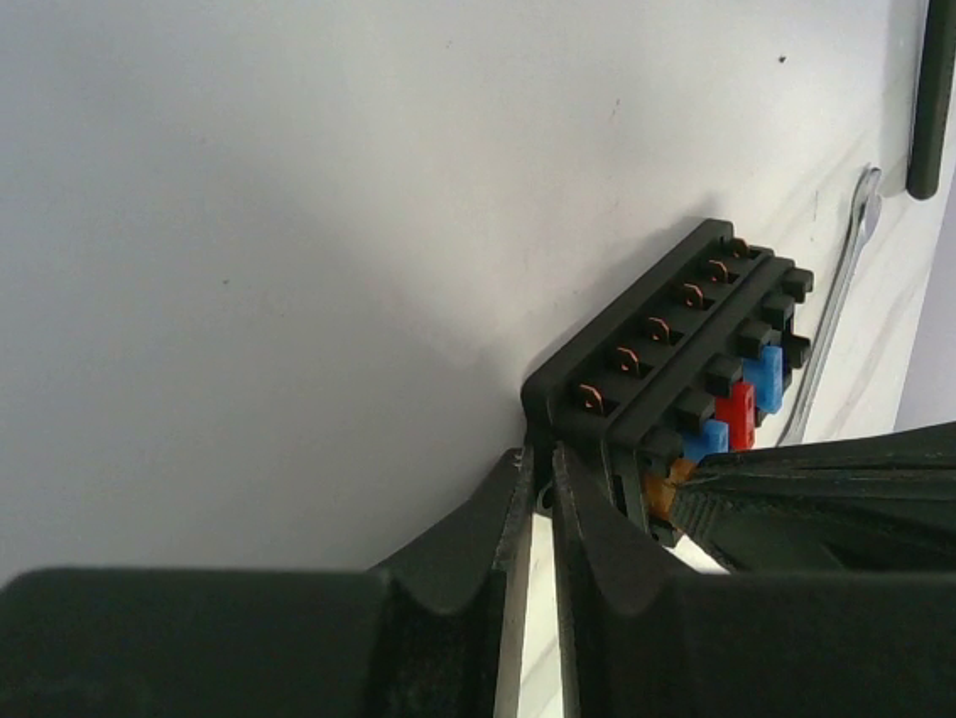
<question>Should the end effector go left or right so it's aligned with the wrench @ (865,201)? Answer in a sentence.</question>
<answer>Measured against the claw, the wrench @ (865,201) lies right.</answer>
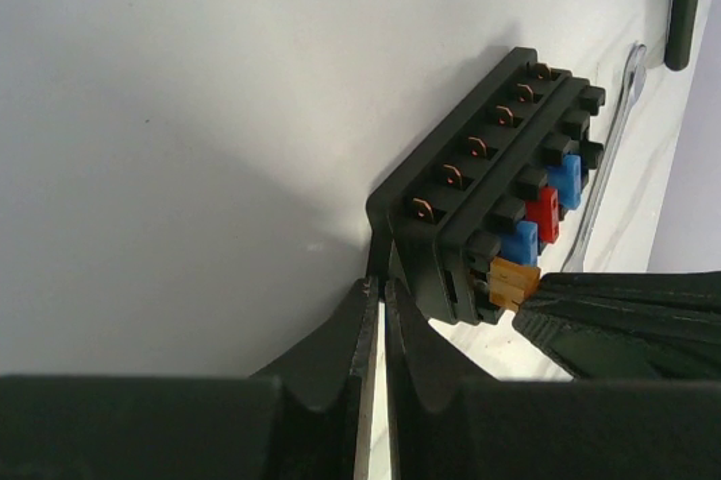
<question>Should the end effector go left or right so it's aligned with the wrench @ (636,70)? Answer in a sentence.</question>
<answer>Measured against the claw, the wrench @ (636,70) lies right.</answer>
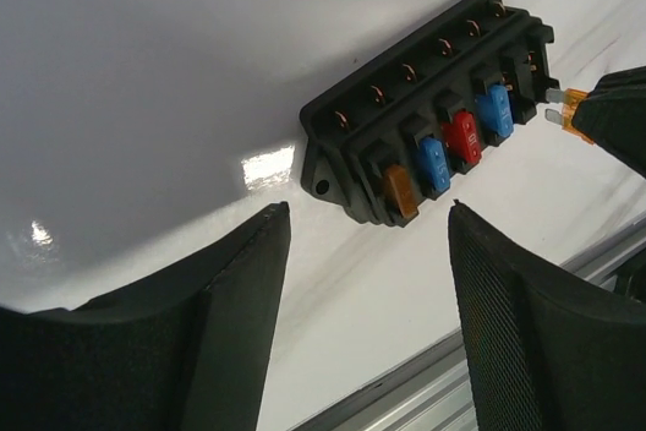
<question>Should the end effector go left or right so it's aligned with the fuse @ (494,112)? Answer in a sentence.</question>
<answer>Measured against the claw, the fuse @ (494,112) lies right.</answer>
